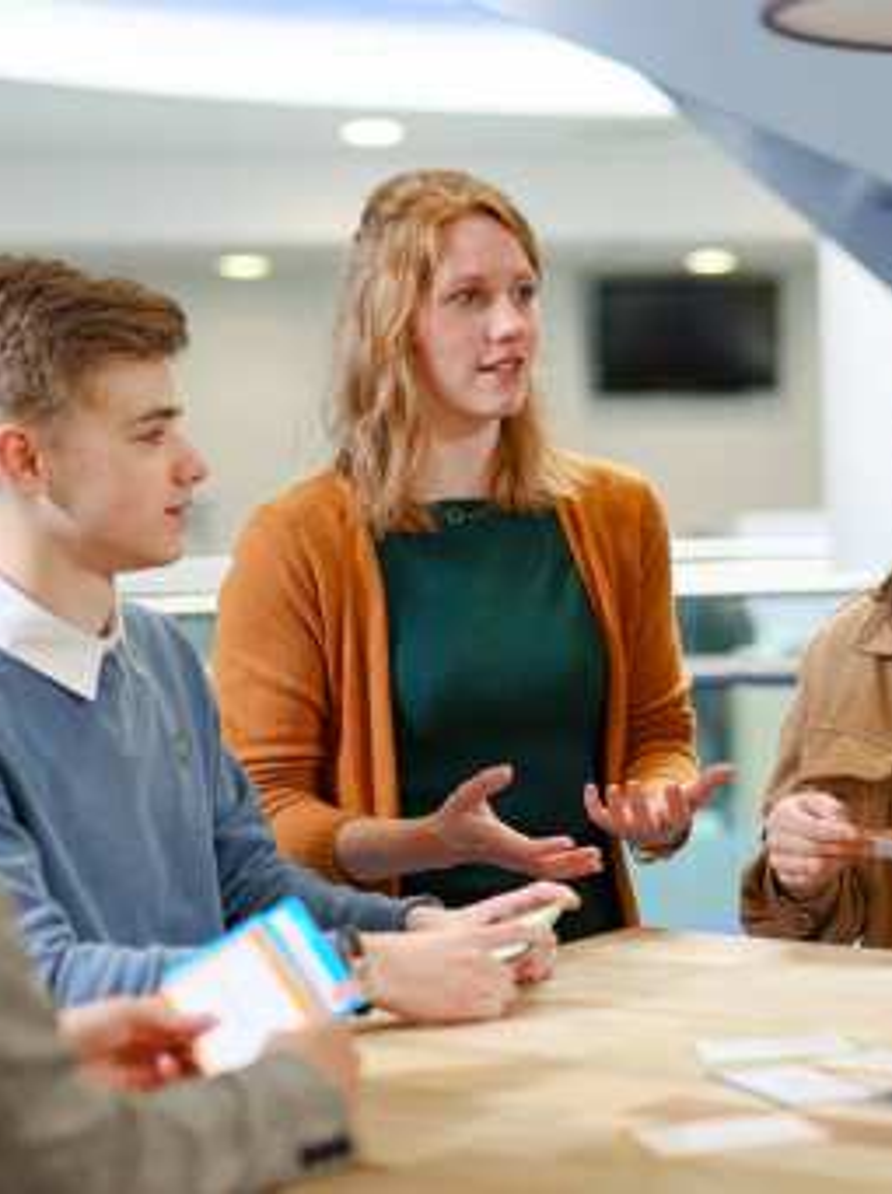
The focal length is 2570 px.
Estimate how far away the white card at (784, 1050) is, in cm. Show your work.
Edge pixels: (695, 1052), (856, 1045)
True size ≈ 13.9 cm
Size in pixels = √((856 - 695)² + (1052 - 1045)²) = 161 px
Distance from the camera = focal length · true size / size in pixels = 2570 · 13.9 / 161 = 221.9 cm
